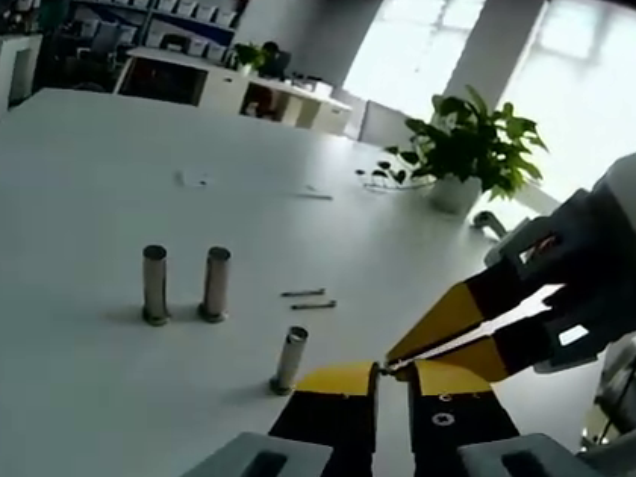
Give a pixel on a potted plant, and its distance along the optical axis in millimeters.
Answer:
(464, 147), 752 millimeters

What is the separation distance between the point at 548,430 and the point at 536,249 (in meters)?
0.263

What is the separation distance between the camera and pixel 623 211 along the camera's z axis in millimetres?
90

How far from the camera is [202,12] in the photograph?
3.622m

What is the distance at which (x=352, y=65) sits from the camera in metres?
4.014

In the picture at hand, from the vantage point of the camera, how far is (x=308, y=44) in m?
4.817

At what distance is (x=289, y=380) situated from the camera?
0.728 feet

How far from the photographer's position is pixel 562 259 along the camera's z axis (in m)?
0.117

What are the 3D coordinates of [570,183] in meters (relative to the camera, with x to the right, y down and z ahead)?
(1.917, -0.410, 1.898)

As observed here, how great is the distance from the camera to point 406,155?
0.800 m

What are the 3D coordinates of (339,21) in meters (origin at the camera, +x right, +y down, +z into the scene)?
(0.185, -3.391, 4.257)

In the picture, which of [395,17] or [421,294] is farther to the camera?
[395,17]

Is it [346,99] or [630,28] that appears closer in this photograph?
[630,28]

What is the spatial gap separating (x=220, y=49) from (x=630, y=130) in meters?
4.996

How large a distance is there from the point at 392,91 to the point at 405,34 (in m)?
0.815

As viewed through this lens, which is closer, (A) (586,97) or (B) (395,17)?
(A) (586,97)

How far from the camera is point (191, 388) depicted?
203 millimetres

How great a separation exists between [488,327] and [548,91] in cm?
264.4
